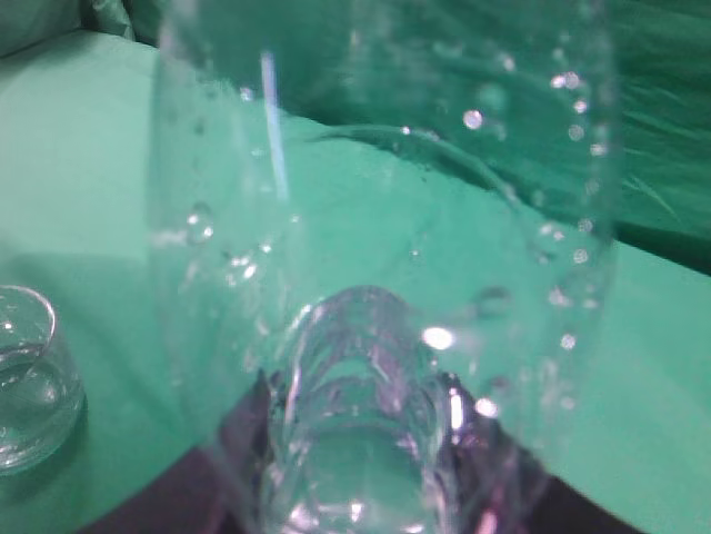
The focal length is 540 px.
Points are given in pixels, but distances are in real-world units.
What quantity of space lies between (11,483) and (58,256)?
0.622 ft

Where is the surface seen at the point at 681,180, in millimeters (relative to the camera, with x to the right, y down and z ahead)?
(244, -50, 414)

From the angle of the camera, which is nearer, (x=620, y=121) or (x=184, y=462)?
(x=184, y=462)

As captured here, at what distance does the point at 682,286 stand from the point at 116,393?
1.348ft

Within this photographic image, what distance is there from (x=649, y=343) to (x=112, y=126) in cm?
54.9

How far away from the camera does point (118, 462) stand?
323 mm

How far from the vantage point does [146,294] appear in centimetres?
41.8

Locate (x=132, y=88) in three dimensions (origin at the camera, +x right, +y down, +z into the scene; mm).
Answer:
(-269, -190, 657)

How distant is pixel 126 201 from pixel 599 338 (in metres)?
0.41

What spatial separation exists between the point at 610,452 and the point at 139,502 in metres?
0.32

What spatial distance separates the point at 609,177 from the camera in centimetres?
43.6

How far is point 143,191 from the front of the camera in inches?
20.04

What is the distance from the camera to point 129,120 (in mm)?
603

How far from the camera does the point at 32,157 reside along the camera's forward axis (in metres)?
0.55

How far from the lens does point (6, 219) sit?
481mm

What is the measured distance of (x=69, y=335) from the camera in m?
0.39

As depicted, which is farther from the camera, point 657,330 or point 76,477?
point 657,330

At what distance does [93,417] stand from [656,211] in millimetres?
436

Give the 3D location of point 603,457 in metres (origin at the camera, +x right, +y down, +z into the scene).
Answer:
(0.142, 0.122, 0.318)

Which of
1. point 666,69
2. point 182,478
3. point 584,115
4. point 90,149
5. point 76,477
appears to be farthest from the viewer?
point 90,149

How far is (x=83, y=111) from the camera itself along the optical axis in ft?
2.03

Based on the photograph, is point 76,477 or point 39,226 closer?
point 76,477

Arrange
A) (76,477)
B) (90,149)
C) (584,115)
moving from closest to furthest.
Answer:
1. (76,477)
2. (584,115)
3. (90,149)
